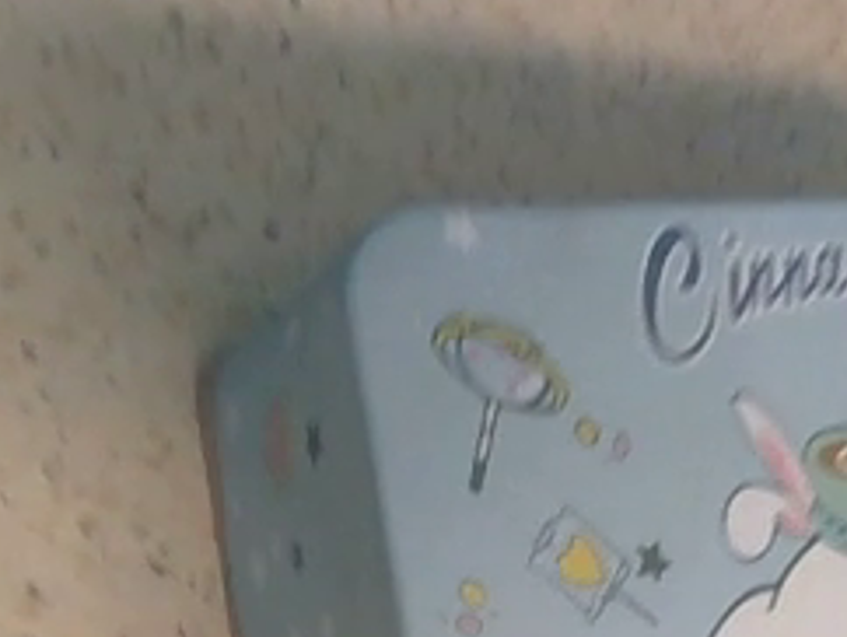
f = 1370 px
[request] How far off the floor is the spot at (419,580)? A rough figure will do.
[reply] Its height is 8cm.
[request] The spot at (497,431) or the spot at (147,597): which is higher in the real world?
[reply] It's the spot at (497,431).
